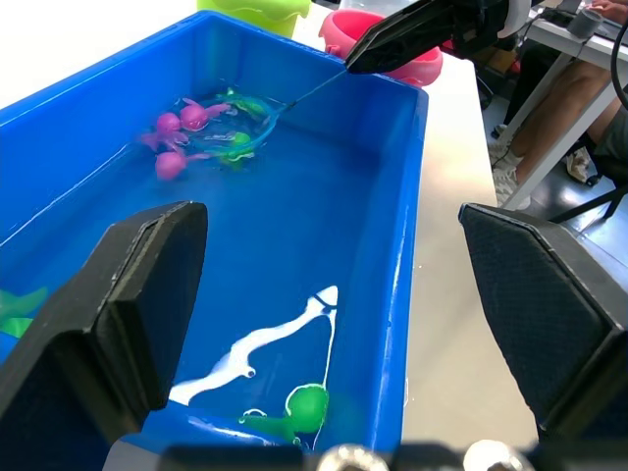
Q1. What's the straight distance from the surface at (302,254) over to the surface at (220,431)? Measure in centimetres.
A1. About 13.2 centimetres.

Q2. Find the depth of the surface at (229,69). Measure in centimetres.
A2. Depth: 30.8 centimetres.

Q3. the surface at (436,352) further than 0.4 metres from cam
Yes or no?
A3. No

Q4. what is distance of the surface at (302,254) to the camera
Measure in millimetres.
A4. Around 232 millimetres.

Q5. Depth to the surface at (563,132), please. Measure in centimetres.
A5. Depth: 113.5 centimetres.

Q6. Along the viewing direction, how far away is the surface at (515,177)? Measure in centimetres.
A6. It's roughly 146.2 centimetres from the lens.

